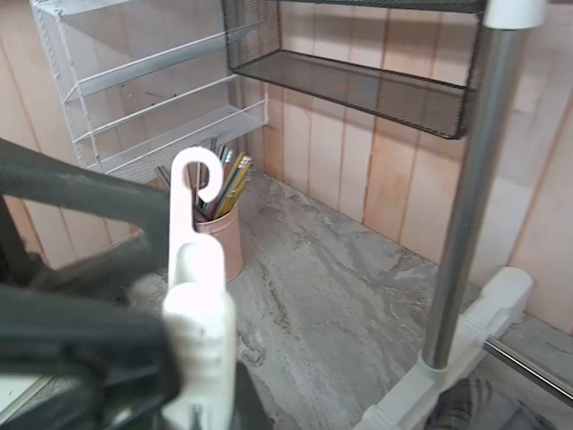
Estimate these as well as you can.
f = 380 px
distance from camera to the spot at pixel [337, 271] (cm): 62.0
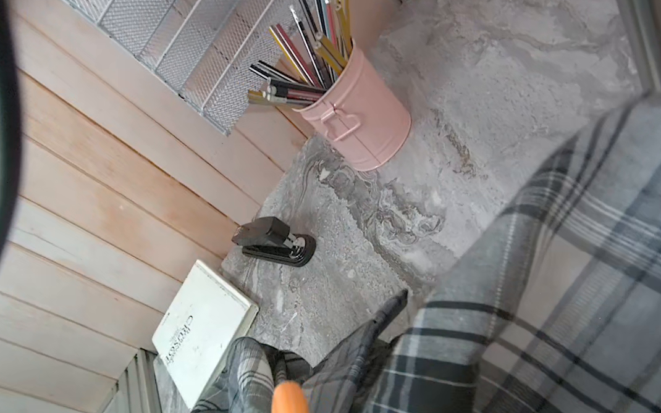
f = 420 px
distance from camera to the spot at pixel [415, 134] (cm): 50.6
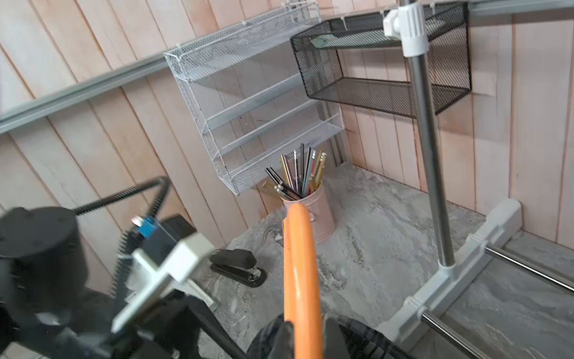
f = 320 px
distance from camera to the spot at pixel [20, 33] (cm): 60.2
